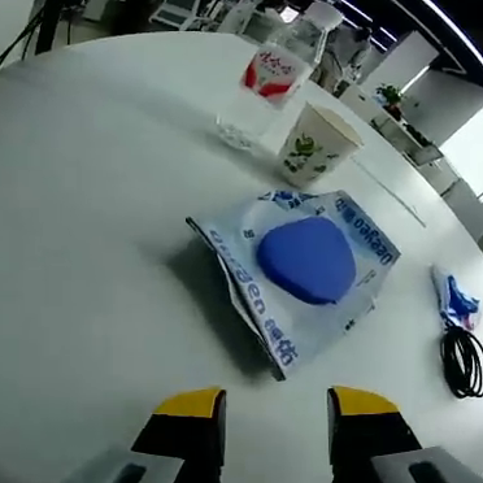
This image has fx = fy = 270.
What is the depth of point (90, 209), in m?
0.138
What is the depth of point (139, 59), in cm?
27.2
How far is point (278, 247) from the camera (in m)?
0.198
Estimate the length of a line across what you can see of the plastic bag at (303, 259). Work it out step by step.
True size ≈ 12.7 cm
Endpoints: (262, 197), (350, 330)
Size in pixels = √((350 − 262)² + (330 − 197)²) = 159 px
